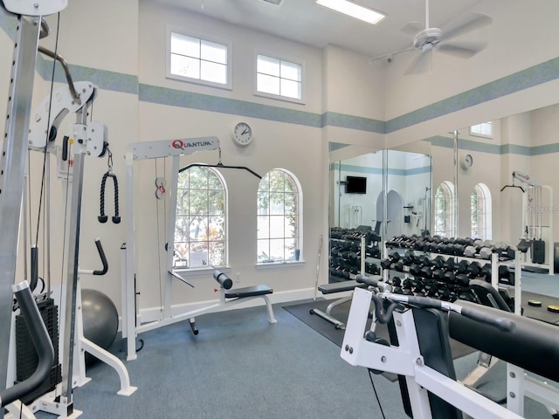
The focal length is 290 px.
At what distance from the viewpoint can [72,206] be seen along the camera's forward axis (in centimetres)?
174

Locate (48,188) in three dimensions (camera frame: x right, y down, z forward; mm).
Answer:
(-1538, -137, 1935)

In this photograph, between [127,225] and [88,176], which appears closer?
[127,225]

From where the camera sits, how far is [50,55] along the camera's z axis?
1.37 meters

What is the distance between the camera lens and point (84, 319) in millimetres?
2369

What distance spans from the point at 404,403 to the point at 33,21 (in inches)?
81.9

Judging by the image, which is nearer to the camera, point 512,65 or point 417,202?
point 512,65

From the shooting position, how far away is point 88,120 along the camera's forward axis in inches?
124

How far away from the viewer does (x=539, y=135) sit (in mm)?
3074

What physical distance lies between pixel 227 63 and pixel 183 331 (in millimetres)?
3398

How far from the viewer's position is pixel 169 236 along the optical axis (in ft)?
9.34

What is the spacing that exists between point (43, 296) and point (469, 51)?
3.90 metres

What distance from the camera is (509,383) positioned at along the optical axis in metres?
1.33

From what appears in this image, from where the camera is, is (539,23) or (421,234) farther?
(421,234)

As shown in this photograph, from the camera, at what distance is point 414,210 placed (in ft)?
14.8

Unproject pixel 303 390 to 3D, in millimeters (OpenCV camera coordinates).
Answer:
(173, 1309, 2098)

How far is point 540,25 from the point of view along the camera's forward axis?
9.89 feet

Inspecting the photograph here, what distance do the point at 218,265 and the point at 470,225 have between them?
3.34 meters

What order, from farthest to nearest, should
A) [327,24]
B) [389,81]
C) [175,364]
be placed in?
[389,81] → [327,24] → [175,364]

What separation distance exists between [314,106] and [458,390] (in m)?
4.11

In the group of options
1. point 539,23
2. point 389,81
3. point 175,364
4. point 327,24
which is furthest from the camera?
point 389,81

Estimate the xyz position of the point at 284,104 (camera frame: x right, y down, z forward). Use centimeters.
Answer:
(7, -154, 426)

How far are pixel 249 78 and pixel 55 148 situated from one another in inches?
108
